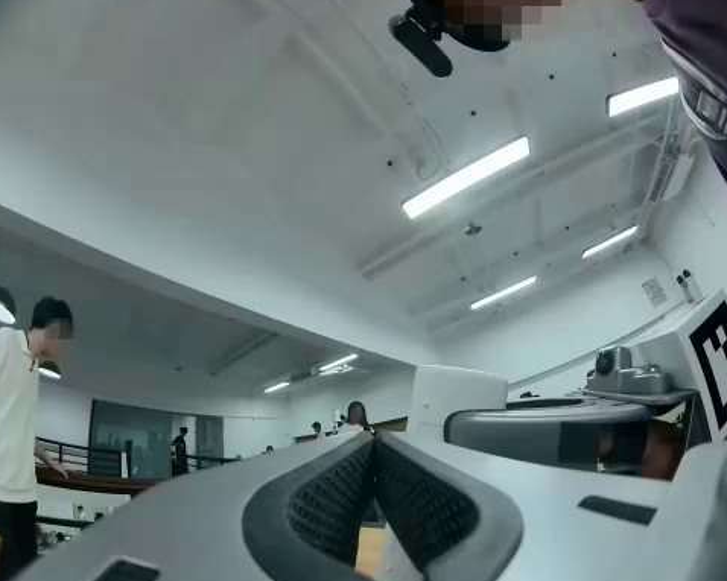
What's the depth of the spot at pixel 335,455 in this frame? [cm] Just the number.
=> 8.1
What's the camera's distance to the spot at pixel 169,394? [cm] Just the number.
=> 352.8
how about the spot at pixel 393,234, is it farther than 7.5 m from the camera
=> No.
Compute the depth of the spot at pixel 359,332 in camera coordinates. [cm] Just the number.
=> 298.5
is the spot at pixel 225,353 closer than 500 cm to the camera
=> Yes.
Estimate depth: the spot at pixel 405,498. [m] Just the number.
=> 0.074
